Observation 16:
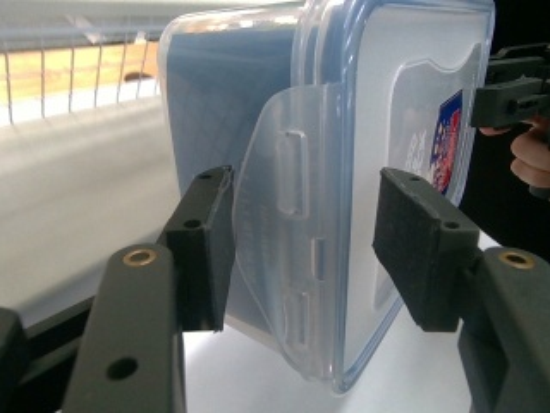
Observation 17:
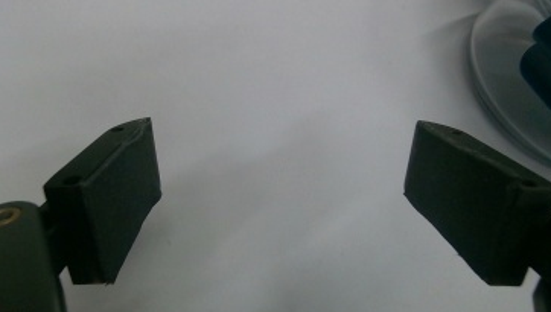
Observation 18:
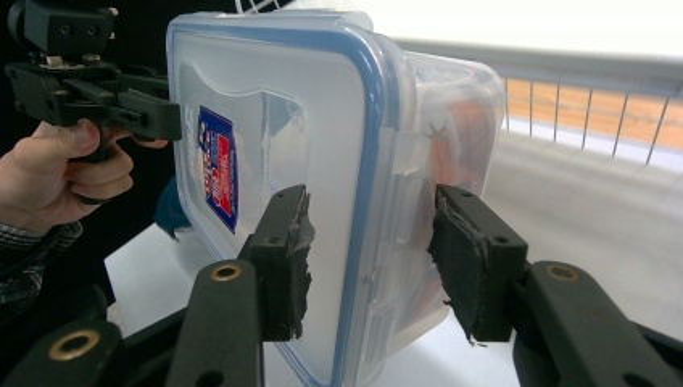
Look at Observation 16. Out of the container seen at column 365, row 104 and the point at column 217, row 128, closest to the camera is the container seen at column 365, row 104.
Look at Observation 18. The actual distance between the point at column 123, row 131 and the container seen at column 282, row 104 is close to 21.3 cm.
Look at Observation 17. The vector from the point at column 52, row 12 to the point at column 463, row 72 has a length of 23.1 cm.
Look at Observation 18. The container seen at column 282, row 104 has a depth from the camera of 12.4 cm.
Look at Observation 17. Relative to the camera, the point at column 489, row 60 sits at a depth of 21.5 cm.
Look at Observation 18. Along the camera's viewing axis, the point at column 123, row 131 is 27.4 cm out.
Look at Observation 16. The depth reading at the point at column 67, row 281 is 25.8 cm.
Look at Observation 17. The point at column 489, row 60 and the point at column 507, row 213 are 18.1 cm apart.
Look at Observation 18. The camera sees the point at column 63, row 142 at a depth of 23.0 cm.
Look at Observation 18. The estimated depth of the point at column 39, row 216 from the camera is 27.6 cm.
